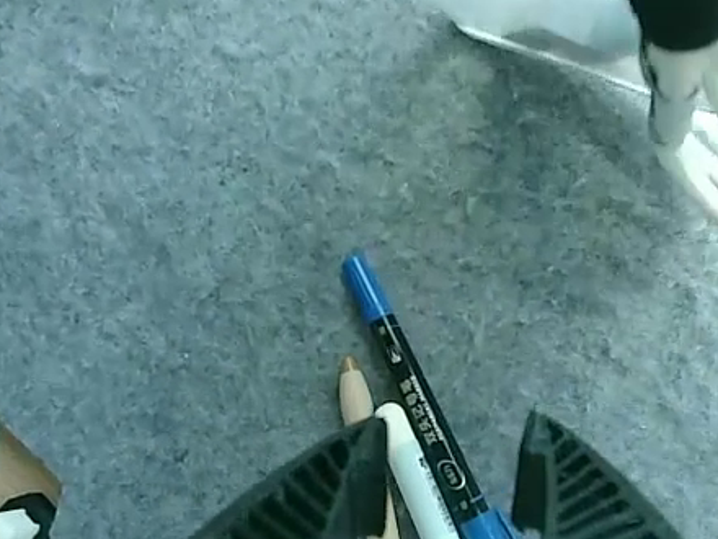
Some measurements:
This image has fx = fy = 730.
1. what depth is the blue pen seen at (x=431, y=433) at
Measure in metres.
0.246 metres
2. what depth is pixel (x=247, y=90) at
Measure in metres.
0.296 metres
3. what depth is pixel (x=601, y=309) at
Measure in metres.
0.259 metres
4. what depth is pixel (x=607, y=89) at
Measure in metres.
0.281 metres
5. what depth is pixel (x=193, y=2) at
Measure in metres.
0.308 metres
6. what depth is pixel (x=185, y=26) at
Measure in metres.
0.306 metres
